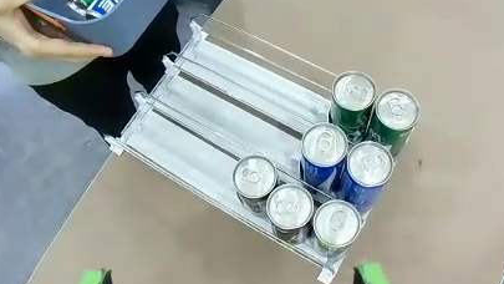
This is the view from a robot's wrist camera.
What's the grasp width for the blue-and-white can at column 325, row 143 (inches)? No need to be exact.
The span of the blue-and-white can at column 325, row 143 from edge to edge is 2 in.
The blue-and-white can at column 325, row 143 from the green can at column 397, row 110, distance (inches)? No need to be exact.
The distance of the blue-and-white can at column 325, row 143 from the green can at column 397, row 110 is about 4 in.
